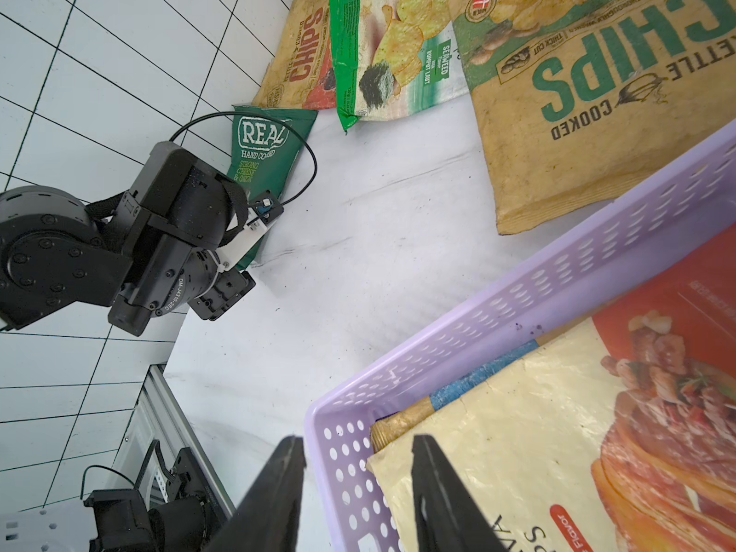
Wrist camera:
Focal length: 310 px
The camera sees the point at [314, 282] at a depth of 0.40 m.
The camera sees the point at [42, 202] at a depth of 0.18 m.
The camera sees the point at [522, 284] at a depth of 0.20 m.
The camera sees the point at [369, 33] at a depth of 0.41 m.
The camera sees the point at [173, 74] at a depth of 0.49 m.
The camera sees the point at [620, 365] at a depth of 0.18 m.
